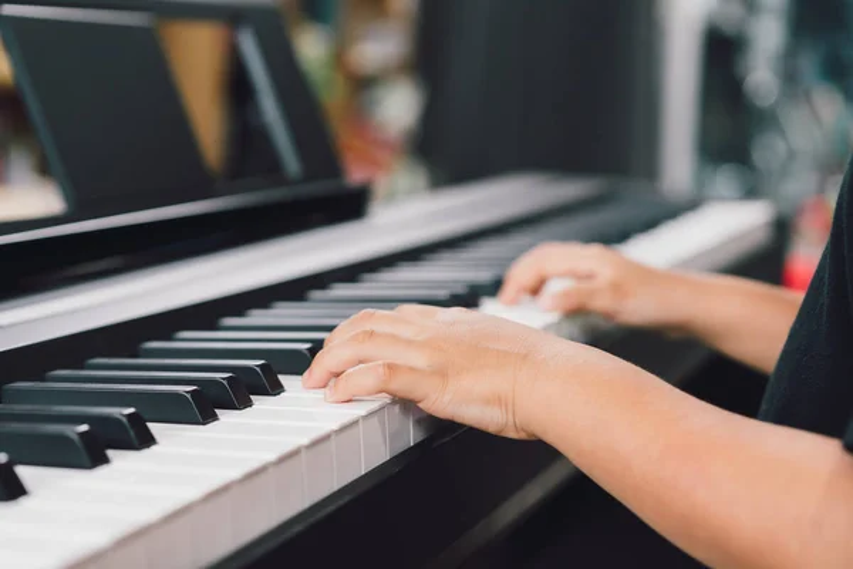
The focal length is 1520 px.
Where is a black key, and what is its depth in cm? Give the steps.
Location: (204, 381)
Opposite edges: (49, 373), (248, 391)
Span in pixels = √((248 − 49)² + (391 − 373)²) = 200 px
Physical span ≈ 8.2 cm
Depth = focal length × physical span / span in pixels = 1520 × 8.2 / 200 = 62.3 cm
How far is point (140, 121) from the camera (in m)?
0.87
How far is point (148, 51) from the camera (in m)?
0.89
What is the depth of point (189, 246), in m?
0.85
